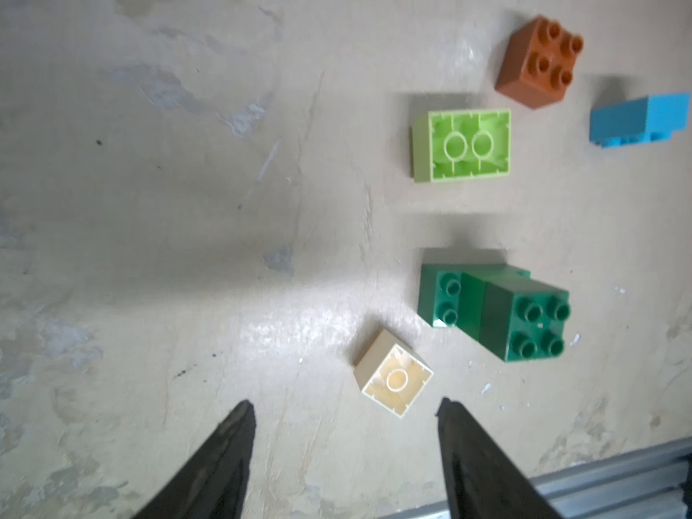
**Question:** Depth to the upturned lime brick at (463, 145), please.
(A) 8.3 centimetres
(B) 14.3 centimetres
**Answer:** (B) 14.3 centimetres

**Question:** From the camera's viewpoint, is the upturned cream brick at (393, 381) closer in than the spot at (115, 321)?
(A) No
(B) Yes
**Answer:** (A) No

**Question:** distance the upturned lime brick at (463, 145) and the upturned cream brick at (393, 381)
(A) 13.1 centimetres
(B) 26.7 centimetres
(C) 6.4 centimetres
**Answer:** (A) 13.1 centimetres

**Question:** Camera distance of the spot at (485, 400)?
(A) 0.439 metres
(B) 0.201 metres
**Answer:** (B) 0.201 metres

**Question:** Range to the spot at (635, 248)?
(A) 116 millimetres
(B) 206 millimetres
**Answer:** (B) 206 millimetres

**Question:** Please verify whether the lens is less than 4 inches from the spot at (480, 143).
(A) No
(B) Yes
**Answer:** (A) No

